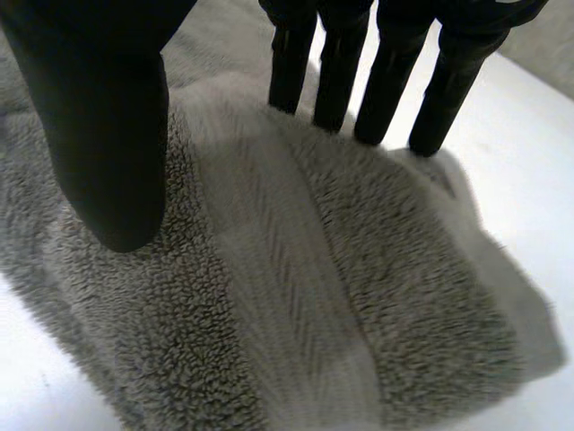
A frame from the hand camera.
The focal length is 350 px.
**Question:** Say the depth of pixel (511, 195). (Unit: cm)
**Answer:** 28.1 cm

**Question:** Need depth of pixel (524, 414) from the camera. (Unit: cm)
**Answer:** 15.7 cm

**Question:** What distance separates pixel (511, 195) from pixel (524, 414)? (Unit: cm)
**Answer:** 17.8 cm

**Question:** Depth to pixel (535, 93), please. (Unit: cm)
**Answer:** 49.4 cm

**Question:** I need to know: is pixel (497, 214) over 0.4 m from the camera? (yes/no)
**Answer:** no

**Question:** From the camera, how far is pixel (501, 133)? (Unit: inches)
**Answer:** 14.1 in

